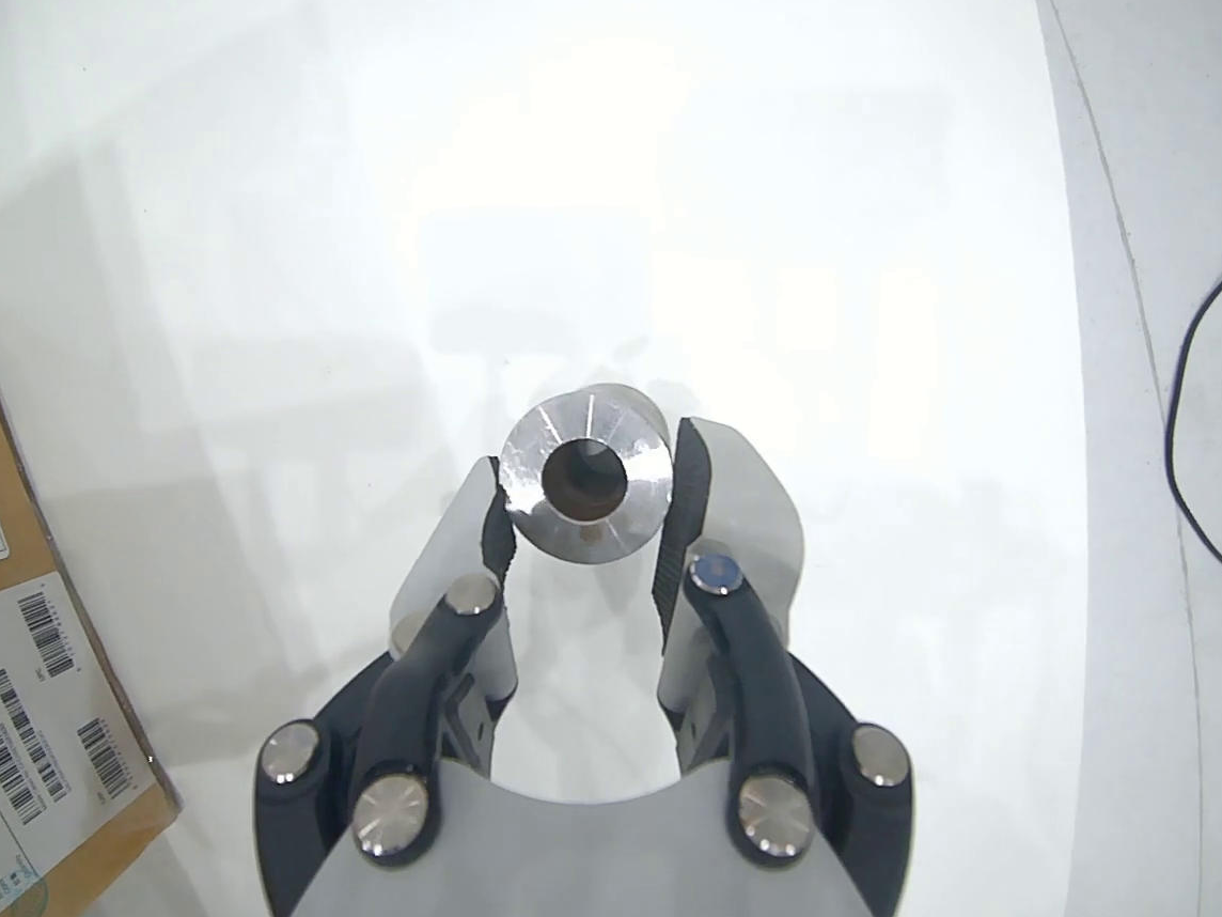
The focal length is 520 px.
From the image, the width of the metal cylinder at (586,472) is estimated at 3cm.
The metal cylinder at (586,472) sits 11cm from the camera.
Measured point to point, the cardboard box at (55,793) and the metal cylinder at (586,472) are 24cm apart.
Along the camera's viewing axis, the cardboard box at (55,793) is 18cm out.
